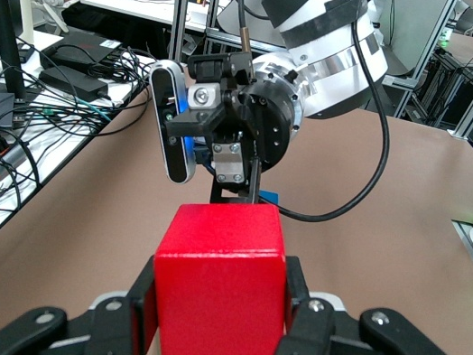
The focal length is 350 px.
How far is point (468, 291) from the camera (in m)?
0.71
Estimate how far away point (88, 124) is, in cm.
90.9
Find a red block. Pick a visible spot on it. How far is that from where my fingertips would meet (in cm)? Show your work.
Where the fingertips would meet: at (223, 274), depth ≈ 16.4 cm
Red block: at (219, 256), depth ≈ 13.0 cm
Forward = object depth - fingertip depth = 13.0 - 16.4 = -3.4 cm
Right of the fingertips ≈ 0.1 cm
Down from the fingertips ≈ -2.0 cm
Total distance = √(forward² + right² + down²) = √((-3.4)² + 0.1² + (-2.0)²) = 3.9 cm
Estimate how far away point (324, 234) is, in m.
0.77
